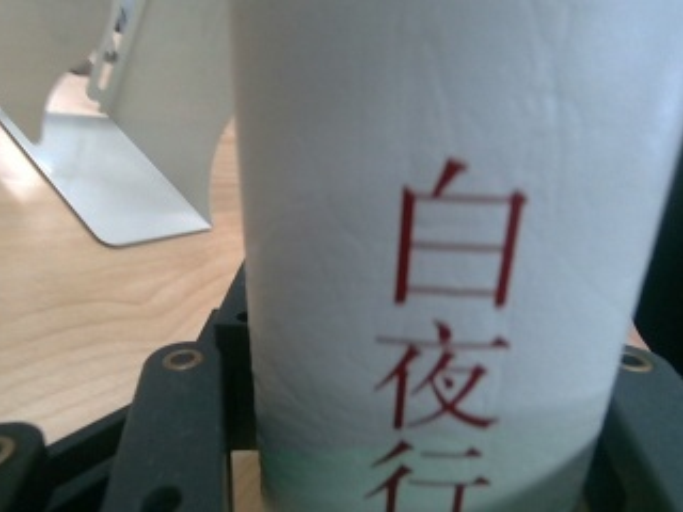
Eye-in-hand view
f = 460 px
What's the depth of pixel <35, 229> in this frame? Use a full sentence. From the look of it, pixel <35, 229> is 240 millimetres from the camera.
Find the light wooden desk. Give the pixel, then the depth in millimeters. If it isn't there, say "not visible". <5, 310>, 198 millimetres
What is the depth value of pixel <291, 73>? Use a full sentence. Relative to the camera, pixel <291, 73> sits at a depth of 45 millimetres.
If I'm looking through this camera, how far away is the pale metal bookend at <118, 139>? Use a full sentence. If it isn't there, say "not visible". The photo places the pale metal bookend at <118, 139> at a depth of 340 millimetres.
